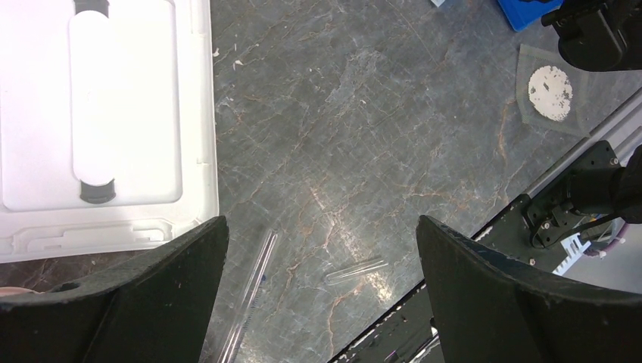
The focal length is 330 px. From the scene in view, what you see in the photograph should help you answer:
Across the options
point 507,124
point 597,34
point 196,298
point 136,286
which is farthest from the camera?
point 507,124

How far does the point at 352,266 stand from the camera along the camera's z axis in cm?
37.6

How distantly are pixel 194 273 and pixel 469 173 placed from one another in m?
0.400

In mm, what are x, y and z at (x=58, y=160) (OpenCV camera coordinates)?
(-247, -20, 299)

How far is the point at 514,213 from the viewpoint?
0.447 meters

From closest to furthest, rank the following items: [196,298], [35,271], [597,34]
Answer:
[196,298], [597,34], [35,271]

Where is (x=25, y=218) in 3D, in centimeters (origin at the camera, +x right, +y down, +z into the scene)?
(-26.6, 3.2, 28.6)

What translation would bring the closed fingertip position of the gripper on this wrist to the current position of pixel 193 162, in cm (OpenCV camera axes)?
(-13.1, -3.8, 17.8)

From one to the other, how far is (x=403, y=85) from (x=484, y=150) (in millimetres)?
145

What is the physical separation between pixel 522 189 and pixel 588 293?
1.482 ft

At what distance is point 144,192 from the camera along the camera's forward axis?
0.317m

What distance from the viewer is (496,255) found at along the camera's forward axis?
0.096 metres

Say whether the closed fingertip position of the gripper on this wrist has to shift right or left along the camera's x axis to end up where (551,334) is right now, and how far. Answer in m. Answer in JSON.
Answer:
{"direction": "right", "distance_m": 0.044}

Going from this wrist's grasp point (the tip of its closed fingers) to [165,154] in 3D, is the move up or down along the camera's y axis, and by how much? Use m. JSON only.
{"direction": "up", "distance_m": 0.046}

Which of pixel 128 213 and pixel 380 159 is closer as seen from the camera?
pixel 128 213

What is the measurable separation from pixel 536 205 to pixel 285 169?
0.349 m

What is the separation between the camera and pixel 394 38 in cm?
41.2

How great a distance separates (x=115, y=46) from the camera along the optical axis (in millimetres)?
318

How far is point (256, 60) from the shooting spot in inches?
14.18

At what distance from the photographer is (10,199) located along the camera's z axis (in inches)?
11.29

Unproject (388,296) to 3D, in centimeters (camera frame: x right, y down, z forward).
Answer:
(7.3, 13.5, 38.7)

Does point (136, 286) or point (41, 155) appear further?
point (41, 155)

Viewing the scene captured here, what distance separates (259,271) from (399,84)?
0.914ft

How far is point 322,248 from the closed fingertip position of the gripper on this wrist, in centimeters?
22.6

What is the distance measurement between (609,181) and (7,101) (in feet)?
2.176

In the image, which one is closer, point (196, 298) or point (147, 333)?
point (147, 333)

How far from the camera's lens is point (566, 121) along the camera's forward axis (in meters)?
0.487
